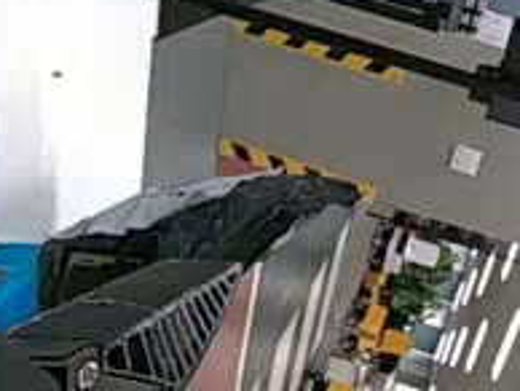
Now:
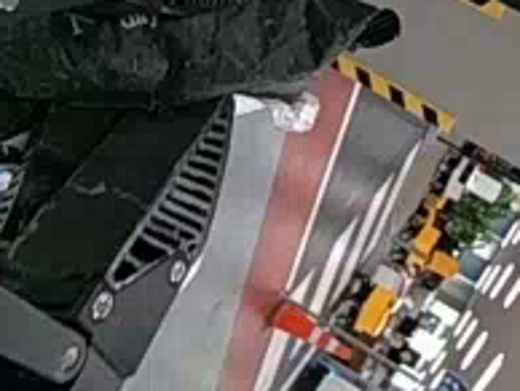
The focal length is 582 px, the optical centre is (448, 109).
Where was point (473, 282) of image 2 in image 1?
[430, 354]
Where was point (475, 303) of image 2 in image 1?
[437, 376]
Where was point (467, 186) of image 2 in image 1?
[405, 256]
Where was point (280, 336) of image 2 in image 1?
out of view
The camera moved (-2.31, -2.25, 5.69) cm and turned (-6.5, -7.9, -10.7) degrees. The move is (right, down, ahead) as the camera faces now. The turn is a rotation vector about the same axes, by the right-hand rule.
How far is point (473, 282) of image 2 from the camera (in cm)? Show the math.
Same point in image 1: (430, 354)
Lens distortion: small
Without the rotation = (430, 354) rotated by (6.5, 7.9, 10.7) degrees = (472, 280)
Shift in y = 280 − 282 = -2 px, too small to triangulate
Depth by eye ≈ 1077.5 cm
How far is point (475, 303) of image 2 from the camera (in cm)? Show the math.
Same point in image 1: (437, 376)
Lens distortion: small
Without the rotation = (437, 376) rotated by (6.5, 7.9, 10.7) degrees = (474, 301)
Shift in y = 301 − 303 = -2 px, too small to triangulate
Depth by eye ≈ 1094.4 cm
